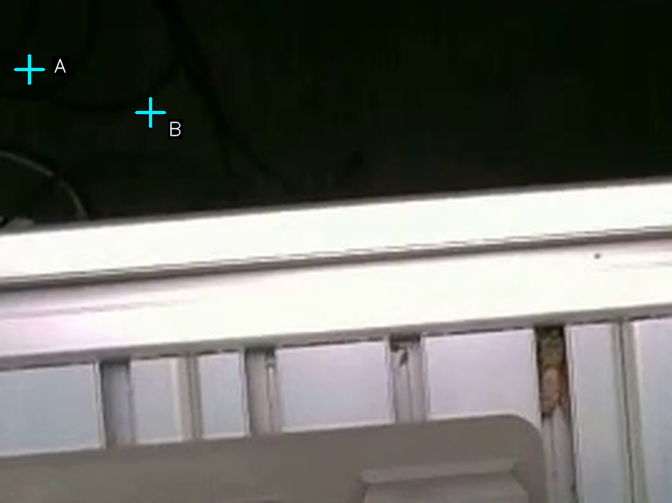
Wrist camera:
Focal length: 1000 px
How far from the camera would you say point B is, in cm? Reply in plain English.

The estimated depth of point B from the camera is 114.1 centimeters.

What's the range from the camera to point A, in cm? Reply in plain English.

Point A is at a depth of 115.9 centimeters.

